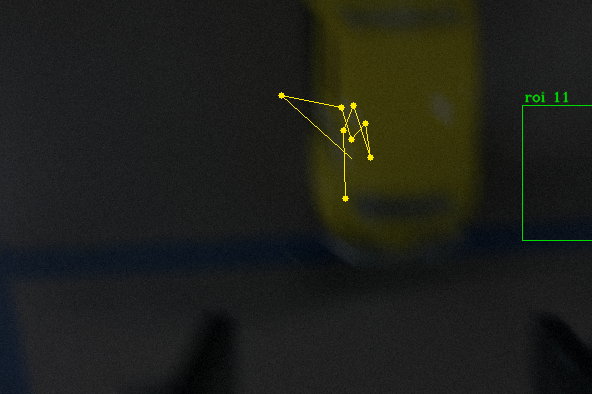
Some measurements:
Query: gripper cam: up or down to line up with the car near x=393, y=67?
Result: Up
